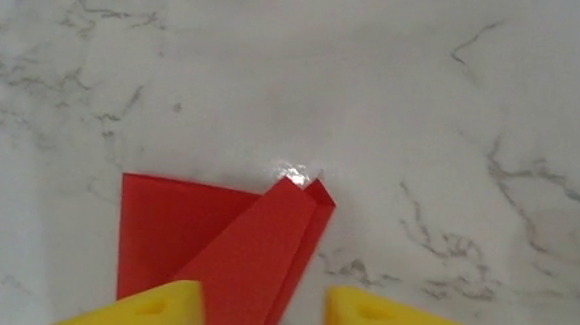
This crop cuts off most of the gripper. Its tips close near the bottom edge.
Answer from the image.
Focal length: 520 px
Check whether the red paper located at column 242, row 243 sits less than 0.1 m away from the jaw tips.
yep
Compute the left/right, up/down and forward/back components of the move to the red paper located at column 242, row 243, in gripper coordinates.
left by 0.007 m / down by 0.033 m / forward by 0.060 m
